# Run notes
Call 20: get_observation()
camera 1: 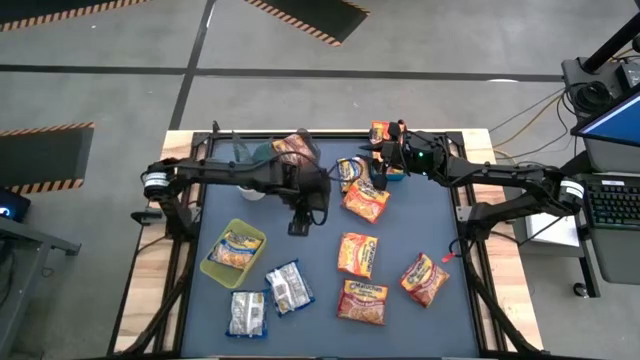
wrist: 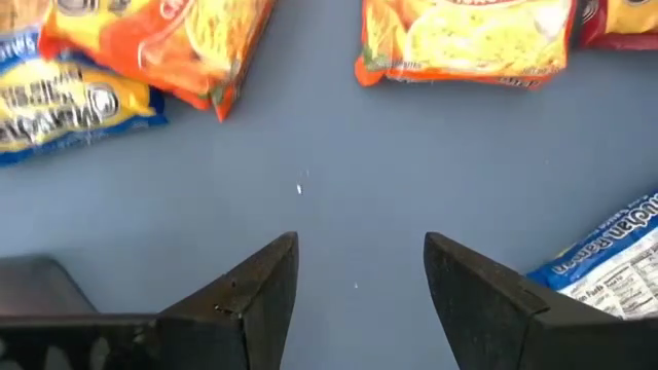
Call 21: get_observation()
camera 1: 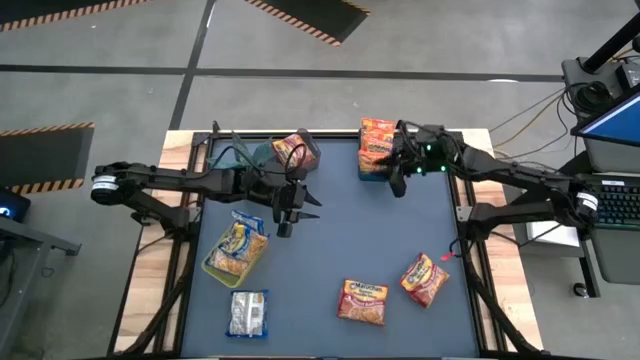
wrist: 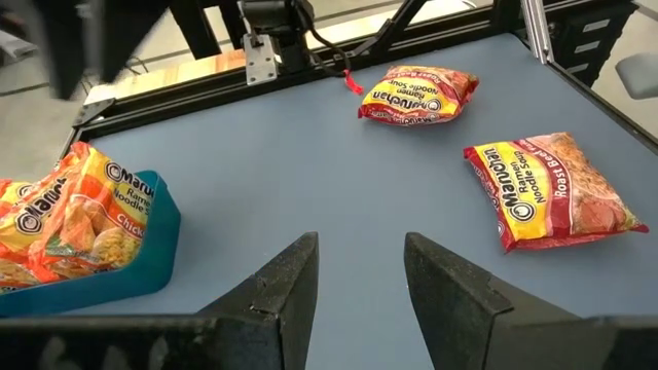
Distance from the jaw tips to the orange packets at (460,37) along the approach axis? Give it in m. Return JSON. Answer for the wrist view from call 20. {"result_m": 0.123}
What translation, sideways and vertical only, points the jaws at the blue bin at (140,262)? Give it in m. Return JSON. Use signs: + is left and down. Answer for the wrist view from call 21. {"left_m": 0.189, "down_m": 0.115}
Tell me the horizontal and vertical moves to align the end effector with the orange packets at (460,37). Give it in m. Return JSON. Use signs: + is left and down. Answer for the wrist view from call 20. {"left_m": -0.067, "down_m": -0.073}
